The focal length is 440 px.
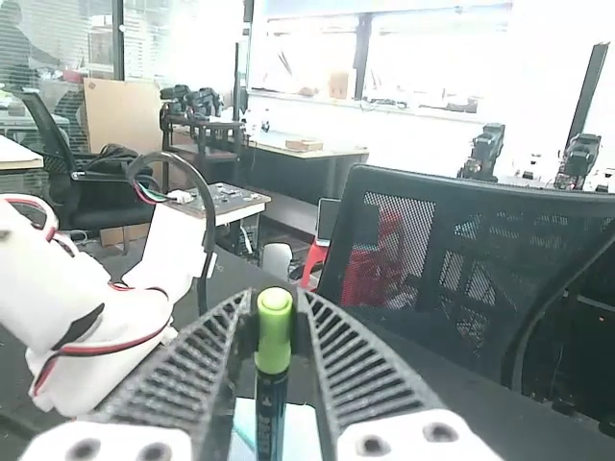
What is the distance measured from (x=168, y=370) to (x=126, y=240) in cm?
226.8

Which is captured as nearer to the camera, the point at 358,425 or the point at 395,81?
the point at 358,425

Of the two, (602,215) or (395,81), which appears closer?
(602,215)

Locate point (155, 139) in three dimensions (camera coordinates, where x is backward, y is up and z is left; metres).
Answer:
(-2.259, 0.445, 0.764)

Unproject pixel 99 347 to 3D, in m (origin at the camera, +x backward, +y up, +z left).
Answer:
(-0.157, -0.044, 0.073)

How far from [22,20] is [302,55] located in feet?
5.161

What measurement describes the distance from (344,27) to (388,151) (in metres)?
0.790

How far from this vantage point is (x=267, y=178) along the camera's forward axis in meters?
2.432

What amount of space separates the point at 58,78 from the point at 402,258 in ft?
8.707

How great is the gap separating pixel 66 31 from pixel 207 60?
2.772 ft

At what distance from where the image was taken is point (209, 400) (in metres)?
0.084

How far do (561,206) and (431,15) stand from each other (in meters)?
1.915

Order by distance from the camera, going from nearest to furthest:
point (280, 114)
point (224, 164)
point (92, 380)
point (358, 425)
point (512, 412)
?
point (358, 425) → point (92, 380) → point (512, 412) → point (224, 164) → point (280, 114)

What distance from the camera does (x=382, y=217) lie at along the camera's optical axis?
59.6 cm

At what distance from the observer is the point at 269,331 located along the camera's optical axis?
122 mm

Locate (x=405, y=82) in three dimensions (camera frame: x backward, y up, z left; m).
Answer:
(-2.303, 0.758, -0.546)

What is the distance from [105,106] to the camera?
2065mm

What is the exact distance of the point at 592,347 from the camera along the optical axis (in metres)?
1.213

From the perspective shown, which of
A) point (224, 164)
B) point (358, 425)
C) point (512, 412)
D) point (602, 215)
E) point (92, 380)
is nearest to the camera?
point (358, 425)

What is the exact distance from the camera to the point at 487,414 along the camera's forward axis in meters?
0.414

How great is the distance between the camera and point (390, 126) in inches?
92.73

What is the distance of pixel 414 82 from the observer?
2268mm

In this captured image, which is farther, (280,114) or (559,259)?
(280,114)
